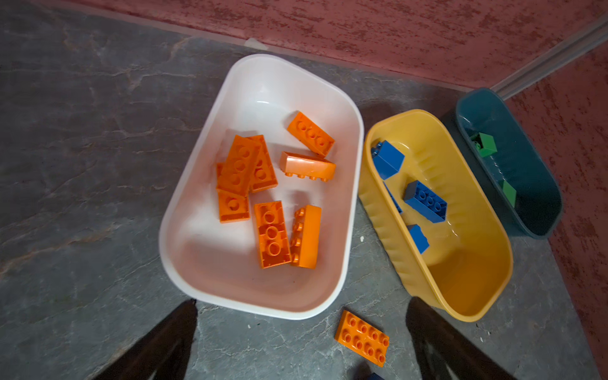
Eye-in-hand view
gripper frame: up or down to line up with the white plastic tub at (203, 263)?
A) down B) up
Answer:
A
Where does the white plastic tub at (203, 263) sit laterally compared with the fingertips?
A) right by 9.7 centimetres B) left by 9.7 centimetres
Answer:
B
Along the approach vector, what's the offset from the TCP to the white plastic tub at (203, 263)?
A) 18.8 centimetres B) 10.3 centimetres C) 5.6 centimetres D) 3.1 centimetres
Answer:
B
